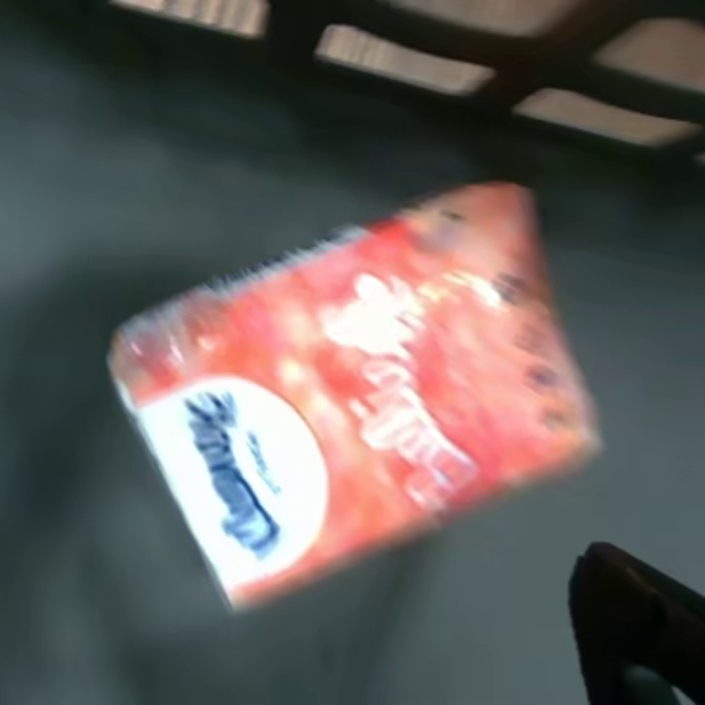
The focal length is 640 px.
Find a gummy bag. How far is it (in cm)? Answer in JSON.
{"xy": [353, 392], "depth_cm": 10.9}
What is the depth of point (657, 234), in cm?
13.2
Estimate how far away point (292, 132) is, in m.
0.127
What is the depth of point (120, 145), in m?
0.125
